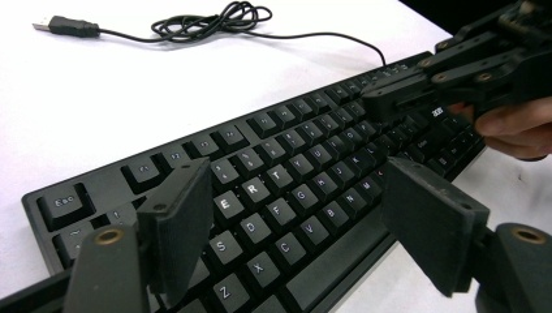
How much distance separates the camera from pixel column 173, row 159?
Answer:
0.161 m.
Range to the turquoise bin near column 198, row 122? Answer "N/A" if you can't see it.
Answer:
N/A
Where in the image do you see any letter keys, and how far from the camera (in m)? Answer "N/A" if you can't see it.
Answer:
column 277, row 175, 0.176 m
